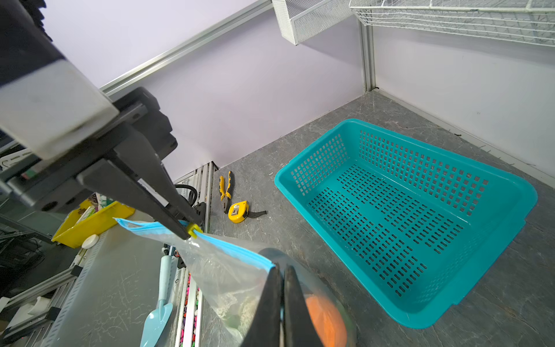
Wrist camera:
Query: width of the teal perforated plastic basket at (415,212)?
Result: Roughly 14.4 inches.
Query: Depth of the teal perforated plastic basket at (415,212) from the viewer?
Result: Around 15.6 inches.
